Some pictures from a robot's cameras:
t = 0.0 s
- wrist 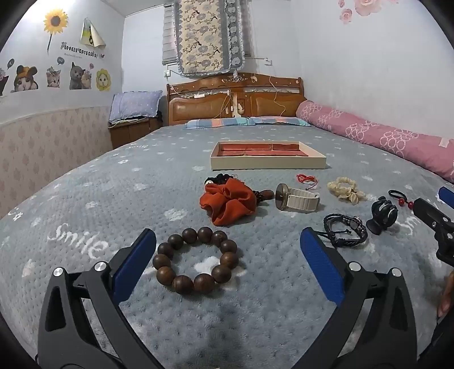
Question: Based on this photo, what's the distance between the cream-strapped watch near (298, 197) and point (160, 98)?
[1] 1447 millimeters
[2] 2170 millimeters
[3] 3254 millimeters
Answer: 2

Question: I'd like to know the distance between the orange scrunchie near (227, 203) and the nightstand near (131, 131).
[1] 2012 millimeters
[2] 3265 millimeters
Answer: 1

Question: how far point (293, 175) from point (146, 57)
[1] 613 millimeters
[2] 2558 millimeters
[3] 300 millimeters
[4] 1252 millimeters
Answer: 2

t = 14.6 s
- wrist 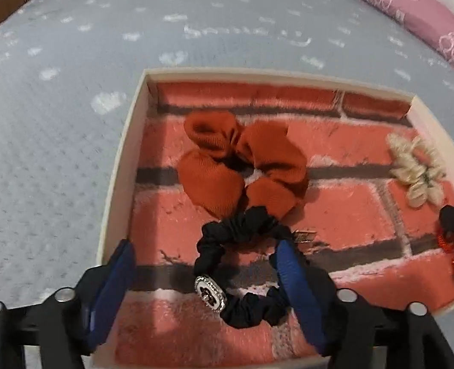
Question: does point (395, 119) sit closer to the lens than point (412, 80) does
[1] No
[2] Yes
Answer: 2

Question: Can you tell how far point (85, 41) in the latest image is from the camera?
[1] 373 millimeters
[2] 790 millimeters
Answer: 1

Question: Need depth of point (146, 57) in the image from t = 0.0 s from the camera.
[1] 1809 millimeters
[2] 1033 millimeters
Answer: 1

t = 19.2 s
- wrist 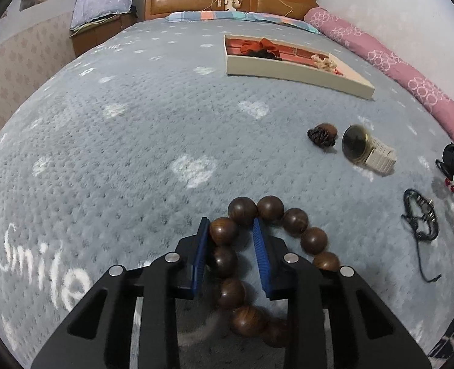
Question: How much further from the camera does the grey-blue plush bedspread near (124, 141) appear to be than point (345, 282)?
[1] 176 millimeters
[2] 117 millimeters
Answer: 2

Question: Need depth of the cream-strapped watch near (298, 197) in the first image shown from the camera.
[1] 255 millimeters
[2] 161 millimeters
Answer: 1

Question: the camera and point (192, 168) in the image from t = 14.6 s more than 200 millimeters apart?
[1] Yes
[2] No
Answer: 2

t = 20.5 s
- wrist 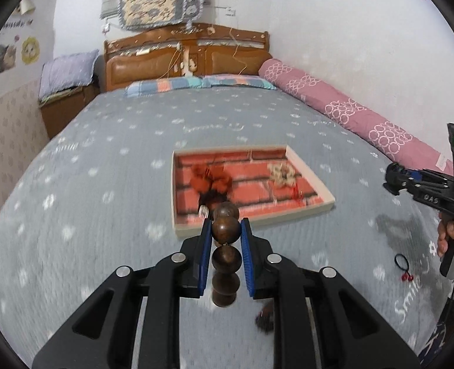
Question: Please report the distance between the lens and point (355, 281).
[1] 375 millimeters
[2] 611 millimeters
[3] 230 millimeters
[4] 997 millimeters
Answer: 3

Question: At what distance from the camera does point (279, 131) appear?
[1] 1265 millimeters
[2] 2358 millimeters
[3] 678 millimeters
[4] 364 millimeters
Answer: 3

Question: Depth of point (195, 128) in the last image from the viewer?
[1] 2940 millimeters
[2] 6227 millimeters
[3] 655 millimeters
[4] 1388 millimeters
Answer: 3

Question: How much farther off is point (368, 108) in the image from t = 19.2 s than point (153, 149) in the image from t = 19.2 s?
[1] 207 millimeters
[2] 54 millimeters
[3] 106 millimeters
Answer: 3

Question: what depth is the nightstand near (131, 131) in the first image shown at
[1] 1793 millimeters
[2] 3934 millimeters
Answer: 1

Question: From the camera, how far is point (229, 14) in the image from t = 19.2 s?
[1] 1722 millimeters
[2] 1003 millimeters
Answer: 2

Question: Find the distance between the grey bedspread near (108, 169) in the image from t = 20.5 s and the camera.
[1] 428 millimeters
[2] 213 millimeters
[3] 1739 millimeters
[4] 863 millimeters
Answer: 1

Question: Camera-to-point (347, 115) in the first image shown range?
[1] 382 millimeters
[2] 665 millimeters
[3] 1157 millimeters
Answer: 3

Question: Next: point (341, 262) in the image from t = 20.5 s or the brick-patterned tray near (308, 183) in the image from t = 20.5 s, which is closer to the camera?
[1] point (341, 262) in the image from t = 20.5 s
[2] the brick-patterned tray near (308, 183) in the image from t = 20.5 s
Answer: 1

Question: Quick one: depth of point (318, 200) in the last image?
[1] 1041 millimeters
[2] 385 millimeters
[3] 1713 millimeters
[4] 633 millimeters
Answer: 2

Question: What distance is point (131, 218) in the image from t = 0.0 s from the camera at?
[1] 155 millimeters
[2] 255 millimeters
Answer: 2

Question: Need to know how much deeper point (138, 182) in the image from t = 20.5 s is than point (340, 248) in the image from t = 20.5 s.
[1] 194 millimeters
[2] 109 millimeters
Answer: 2

